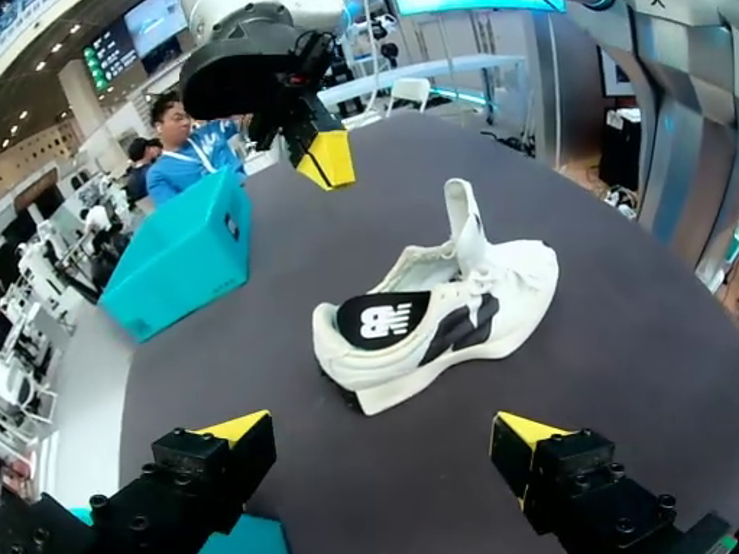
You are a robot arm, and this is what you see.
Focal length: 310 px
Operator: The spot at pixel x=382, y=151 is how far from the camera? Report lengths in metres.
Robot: Approx. 0.795m
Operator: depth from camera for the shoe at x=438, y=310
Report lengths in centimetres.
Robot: Approx. 24.5cm
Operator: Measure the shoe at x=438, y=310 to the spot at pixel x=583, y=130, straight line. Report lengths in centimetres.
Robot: Approx. 230.0cm
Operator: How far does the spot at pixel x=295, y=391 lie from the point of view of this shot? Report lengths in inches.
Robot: Approx. 13.5in
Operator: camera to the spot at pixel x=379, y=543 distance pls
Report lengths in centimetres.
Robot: Approx. 19.8cm
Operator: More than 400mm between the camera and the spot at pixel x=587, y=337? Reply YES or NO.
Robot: NO
